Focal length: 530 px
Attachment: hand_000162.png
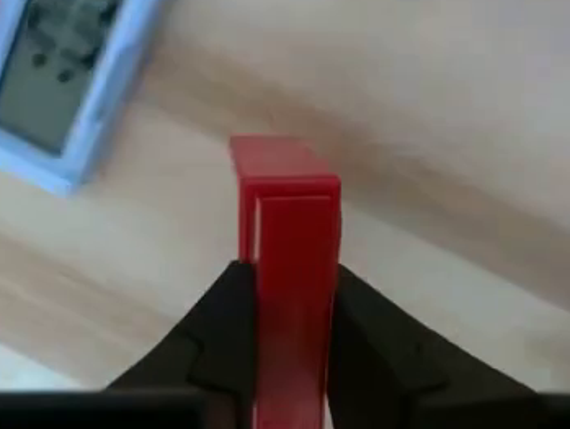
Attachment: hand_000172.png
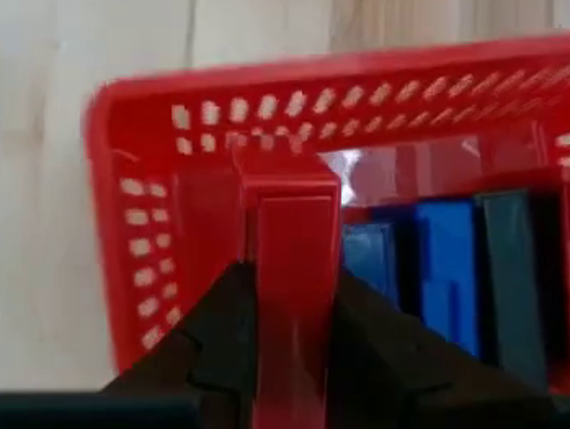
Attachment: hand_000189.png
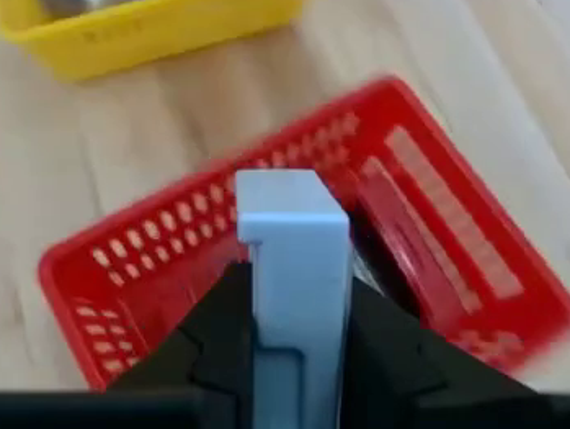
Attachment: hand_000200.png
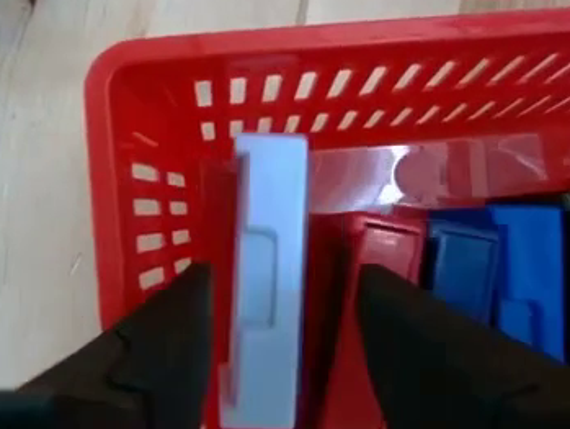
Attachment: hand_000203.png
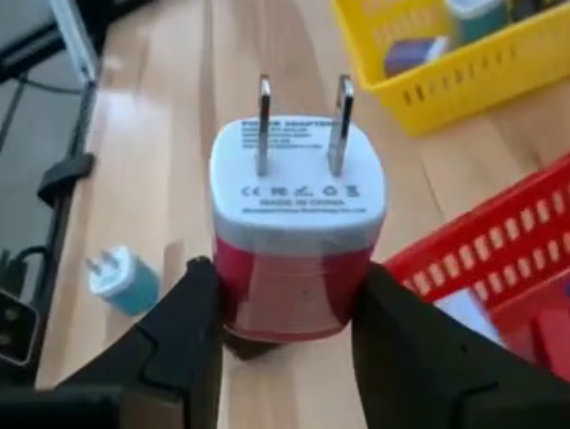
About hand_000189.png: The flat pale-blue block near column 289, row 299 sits 0.076 m from the camera.
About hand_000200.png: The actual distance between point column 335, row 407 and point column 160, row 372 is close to 0.059 m.
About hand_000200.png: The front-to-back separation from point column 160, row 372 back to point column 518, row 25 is 0.027 m.
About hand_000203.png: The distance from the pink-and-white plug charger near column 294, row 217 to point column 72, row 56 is 0.562 m.
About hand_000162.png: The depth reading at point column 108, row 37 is 0.123 m.
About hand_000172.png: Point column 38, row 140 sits 0.157 m from the camera.
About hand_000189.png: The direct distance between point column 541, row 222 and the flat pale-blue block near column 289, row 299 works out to 0.223 m.
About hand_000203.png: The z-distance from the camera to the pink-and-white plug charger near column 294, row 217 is 0.082 m.
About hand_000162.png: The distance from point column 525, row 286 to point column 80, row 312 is 0.129 m.
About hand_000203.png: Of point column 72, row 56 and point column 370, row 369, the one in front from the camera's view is point column 370, row 369.
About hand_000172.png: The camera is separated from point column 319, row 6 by 0.174 m.
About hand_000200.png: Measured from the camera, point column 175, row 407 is 0.070 m away.
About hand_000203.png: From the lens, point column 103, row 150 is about 0.468 m away.
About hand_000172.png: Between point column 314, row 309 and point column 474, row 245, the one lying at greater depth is point column 474, row 245.
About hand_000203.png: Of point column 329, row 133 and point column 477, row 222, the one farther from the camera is point column 477, row 222.
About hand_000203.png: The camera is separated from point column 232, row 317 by 0.098 m.
